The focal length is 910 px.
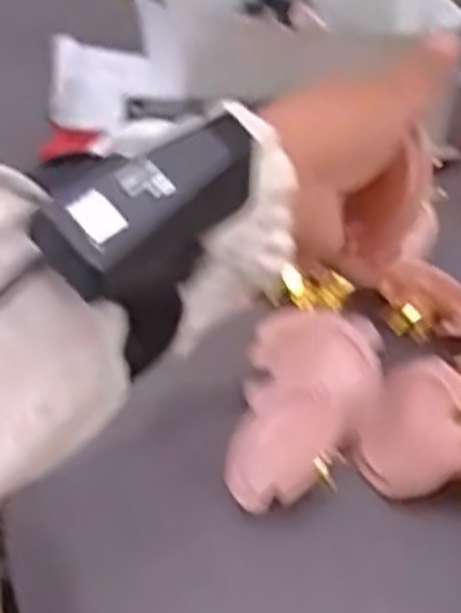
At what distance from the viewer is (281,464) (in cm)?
47.0

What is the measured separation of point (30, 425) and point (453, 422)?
281mm

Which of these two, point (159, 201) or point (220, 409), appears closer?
point (159, 201)

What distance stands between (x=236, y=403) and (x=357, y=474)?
81 millimetres

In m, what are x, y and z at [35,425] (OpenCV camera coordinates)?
(-0.058, 0.036, 0.270)

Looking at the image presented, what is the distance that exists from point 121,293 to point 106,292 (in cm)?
1.2

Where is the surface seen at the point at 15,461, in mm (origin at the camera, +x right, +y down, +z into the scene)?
(-64, 46, 269)

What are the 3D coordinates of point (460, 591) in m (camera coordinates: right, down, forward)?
(0.112, 0.139, 0.442)

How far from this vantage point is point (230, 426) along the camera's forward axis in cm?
52.0

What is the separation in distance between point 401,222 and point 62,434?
7.92 inches

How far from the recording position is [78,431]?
301mm

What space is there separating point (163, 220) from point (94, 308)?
0.035 m

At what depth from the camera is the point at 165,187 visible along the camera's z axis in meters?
0.263

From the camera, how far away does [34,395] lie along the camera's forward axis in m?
0.268

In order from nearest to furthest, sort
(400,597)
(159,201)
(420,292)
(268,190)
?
1. (159,201)
2. (268,190)
3. (400,597)
4. (420,292)

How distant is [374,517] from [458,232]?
0.423 metres

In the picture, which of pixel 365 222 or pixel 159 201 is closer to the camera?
pixel 159 201

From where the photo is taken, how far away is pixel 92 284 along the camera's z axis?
0.841 feet

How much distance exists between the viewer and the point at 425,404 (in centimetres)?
49.6

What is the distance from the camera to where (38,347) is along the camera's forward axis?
26.5cm

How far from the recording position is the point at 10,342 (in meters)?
0.261

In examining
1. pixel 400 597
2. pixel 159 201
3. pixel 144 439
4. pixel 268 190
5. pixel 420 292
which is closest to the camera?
pixel 159 201

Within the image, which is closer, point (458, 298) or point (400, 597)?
point (400, 597)
